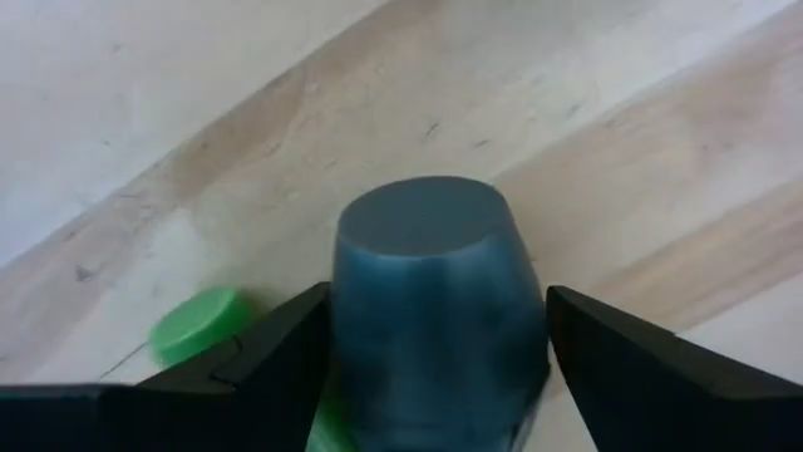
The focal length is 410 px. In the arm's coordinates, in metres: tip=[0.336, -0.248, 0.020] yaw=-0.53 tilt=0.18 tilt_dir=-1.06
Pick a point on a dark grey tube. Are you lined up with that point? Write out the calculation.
Dark grey tube: pixel (433, 315)
Spot straight below the gripper: (442, 300)
Offset right in the image ≈ -0.008 m
Offset up in the image ≈ 0.012 m, ignoring height (the point only appears below the landing spot because of the viewpoint)
Image right, in the arm's axes = (cos(yaw), sin(yaw)) = (cos(-0.53), sin(-0.53)) = (0.863, -0.506)
Image up, in the arm's axes = (-sin(yaw), cos(yaw)) = (0.506, 0.863)
Move = offset right × image right + offset up × image up = -0.008 × (0.863, -0.506) + 0.012 × (0.506, 0.863) = (-0.001, 0.014) m
Target = tip + move = (0.336, -0.248) + (-0.001, 0.014) = (0.335, -0.234) m
Distance to move = √((-0.001)² + 0.014²) = 0.014 m
Lined up (within 0.02 m)? 0.014 < 0.02, so yes
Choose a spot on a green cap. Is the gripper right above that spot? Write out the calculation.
Green cap: pixel (198, 325)
Spot straight below the gripper: (442, 300)
Offset right in the image ≈ -0.062 m
Offset up in the image ≈ 0.002 m
Image right, in the arm's axes = (cos(yaw), sin(yaw)) = (cos(-0.53), sin(-0.53)) = (0.863, -0.506)
Image up, in the arm's axes = (-sin(yaw), cos(yaw)) = (0.506, 0.863)
Move = offset right × image right + offset up × image up = -0.062 × (0.863, -0.506) + 0.002 × (0.506, 0.863) = (-0.052, 0.033) m
Target = tip + move = (0.336, -0.248) + (-0.052, 0.033) = (0.284, -0.215) m
Distance to move = √((-0.052)² + 0.033²) = 0.062 m
Lined up (within 0.02 m)? 0.062 ≥ 0.02, so no
